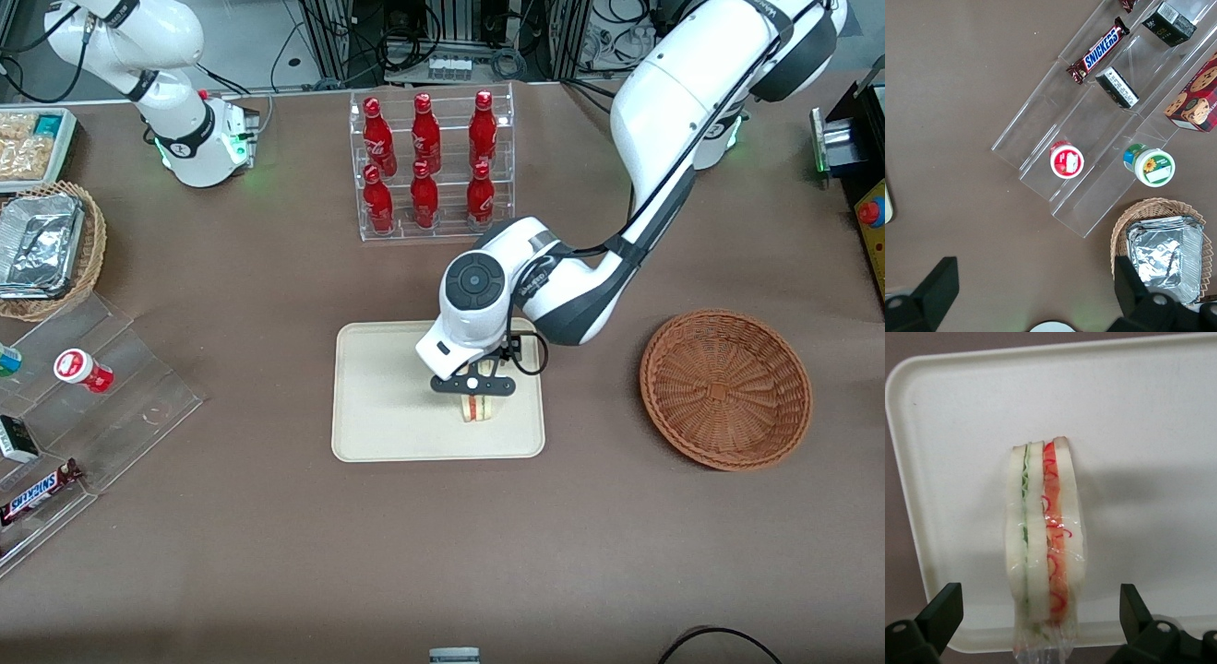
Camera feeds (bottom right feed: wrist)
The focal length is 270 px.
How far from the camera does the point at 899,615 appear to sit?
273mm

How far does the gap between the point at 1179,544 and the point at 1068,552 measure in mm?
137

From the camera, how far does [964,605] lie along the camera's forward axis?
264 mm

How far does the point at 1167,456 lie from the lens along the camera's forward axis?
222 mm

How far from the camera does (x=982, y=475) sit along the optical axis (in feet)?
0.768

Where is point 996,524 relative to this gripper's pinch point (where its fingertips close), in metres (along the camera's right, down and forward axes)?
(-0.044, -0.031, 0.080)

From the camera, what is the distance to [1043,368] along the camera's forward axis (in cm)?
21.3

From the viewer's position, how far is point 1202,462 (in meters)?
0.222

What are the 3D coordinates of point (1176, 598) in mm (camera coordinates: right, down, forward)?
(121, 96, 251)

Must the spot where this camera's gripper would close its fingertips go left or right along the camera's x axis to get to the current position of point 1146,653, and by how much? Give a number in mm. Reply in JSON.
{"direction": "right", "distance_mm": 35}

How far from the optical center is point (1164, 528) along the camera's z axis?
0.236m

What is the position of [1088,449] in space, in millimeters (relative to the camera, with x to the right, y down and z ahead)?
(31, -41, 224)

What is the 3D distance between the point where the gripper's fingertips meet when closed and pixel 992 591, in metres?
0.114

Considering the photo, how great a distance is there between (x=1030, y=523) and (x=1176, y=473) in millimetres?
140

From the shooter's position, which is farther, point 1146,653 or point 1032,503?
point 1032,503

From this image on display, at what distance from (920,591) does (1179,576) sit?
0.251 meters

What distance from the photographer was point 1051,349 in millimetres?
209

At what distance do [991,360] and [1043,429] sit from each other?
6.6cm

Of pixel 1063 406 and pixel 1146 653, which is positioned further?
pixel 1063 406

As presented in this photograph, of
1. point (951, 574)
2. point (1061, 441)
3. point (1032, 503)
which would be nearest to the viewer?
point (1032, 503)

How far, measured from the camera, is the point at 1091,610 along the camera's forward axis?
0.258 meters

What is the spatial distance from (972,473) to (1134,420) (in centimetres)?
14.3

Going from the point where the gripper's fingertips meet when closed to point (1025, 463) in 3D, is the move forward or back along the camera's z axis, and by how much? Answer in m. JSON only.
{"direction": "forward", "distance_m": 0.033}

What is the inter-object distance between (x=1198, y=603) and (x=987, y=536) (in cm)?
21.2

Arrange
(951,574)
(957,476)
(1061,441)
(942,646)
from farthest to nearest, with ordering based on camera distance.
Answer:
(951,574)
(957,476)
(1061,441)
(942,646)

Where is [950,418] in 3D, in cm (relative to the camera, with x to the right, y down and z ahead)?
(-8.3, -6.6, 22.5)
